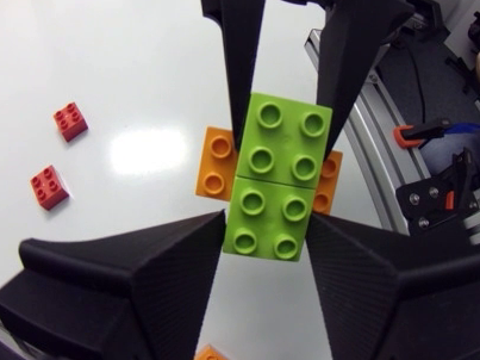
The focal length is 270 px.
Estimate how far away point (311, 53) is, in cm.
40.9
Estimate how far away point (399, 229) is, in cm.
25.6
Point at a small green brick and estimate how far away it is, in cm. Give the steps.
Location: (287, 128)
Edge pixels: (276, 182), (292, 100)
Size in pixels = √((292 - 276)² + (182 - 100)²) = 84 px
Real size ≈ 3.0 cm
Depth = focal length × real size / size in pixels = 270 × 3.0 / 84 = 9.6 cm
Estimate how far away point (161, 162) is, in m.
0.26
